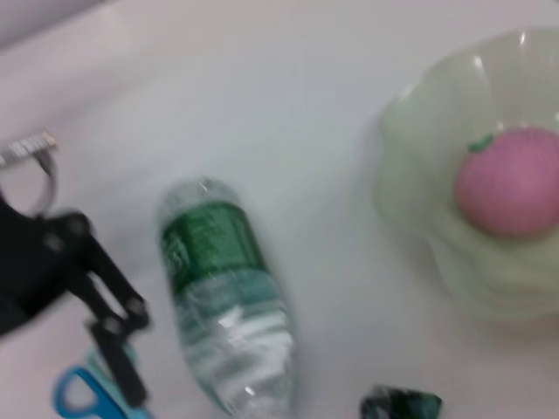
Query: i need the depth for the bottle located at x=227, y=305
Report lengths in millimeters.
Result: 276 millimeters
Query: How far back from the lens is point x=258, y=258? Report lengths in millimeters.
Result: 305 millimeters
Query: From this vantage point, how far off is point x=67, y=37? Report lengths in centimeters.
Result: 58.8 centimeters
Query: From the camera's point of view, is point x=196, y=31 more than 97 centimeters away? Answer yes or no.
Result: No
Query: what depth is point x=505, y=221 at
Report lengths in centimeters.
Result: 29.5 centimeters
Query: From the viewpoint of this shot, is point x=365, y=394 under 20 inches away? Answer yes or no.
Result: Yes
